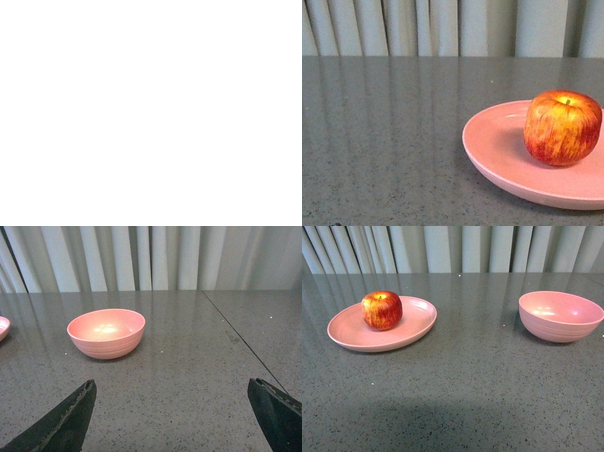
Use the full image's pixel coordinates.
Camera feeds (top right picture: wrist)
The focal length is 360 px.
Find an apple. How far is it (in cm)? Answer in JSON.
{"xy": [562, 127], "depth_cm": 30.7}
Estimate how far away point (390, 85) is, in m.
0.57
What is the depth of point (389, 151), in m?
0.38
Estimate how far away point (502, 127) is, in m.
0.40
